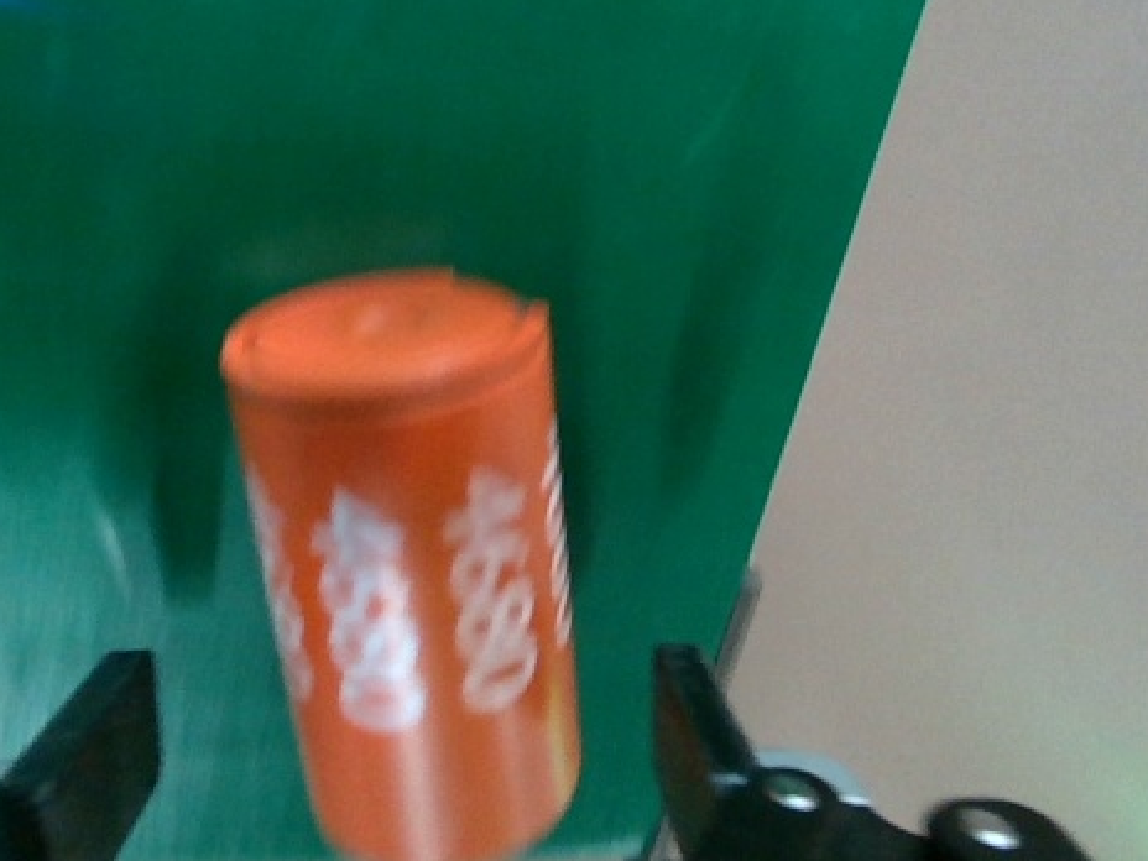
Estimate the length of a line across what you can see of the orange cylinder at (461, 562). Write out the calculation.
True size: about 4.4 cm
Edge pixels: (269, 601), (565, 542)
Apparent size = sqrt((565 - 269)^2 + (601 - 542)^2) = 302 px
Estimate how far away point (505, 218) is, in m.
0.151
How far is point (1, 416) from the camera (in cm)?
14.7
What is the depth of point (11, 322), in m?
0.142
